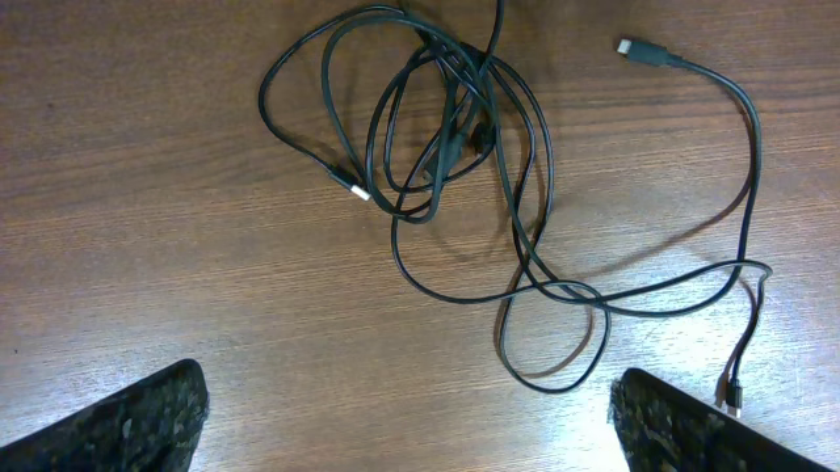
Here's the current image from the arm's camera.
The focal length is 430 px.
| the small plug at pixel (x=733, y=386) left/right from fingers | right 24 centimeters |
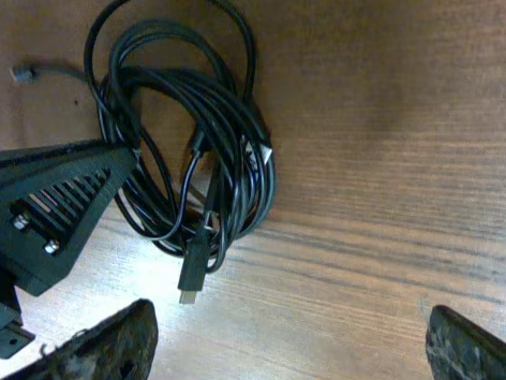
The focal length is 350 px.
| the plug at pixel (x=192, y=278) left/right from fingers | left 5 centimeters |
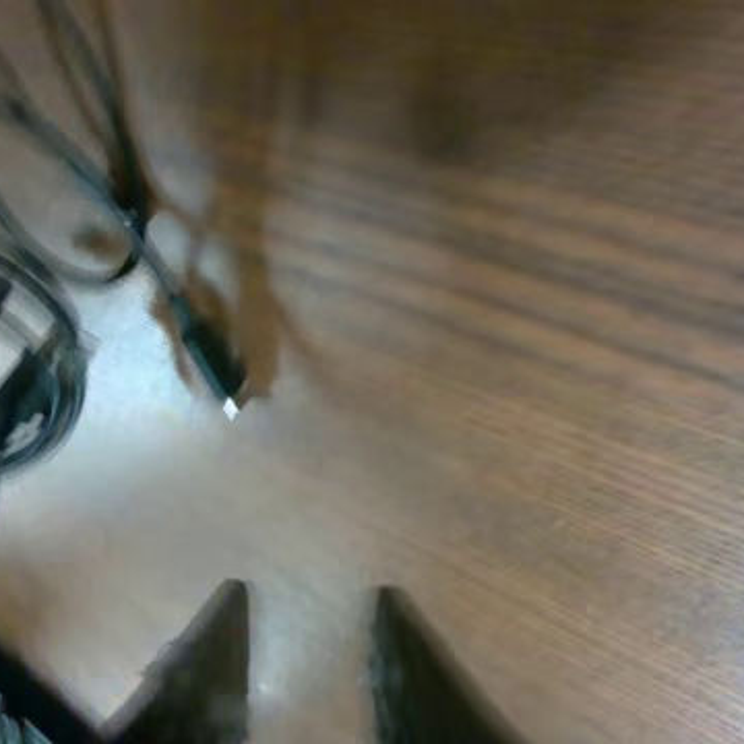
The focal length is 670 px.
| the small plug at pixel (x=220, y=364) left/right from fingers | left 3 centimeters |
